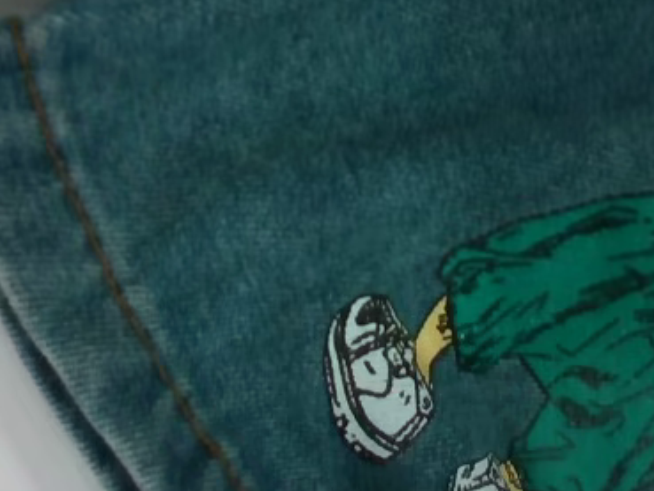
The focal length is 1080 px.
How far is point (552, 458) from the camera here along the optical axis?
0.635ft

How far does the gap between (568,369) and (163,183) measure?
0.082m

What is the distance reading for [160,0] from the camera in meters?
0.158

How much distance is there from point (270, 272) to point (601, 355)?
6.8 cm

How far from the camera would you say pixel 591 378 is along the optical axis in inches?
7.70

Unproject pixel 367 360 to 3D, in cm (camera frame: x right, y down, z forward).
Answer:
(0.7, 1.9, 17.7)

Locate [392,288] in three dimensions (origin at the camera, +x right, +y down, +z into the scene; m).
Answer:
(0.011, 0.007, 0.176)

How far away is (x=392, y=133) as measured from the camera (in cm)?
17.3

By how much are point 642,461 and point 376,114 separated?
0.085 metres

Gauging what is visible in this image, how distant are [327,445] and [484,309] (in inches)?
1.41

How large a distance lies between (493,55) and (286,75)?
0.036m

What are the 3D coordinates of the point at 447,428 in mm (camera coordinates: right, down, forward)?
(21, 32, 186)

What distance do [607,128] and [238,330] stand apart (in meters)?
0.072

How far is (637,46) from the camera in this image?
0.186m

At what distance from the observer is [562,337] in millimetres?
192

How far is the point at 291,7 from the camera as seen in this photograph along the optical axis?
16.4 cm

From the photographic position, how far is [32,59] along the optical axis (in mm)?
154

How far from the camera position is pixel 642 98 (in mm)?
187
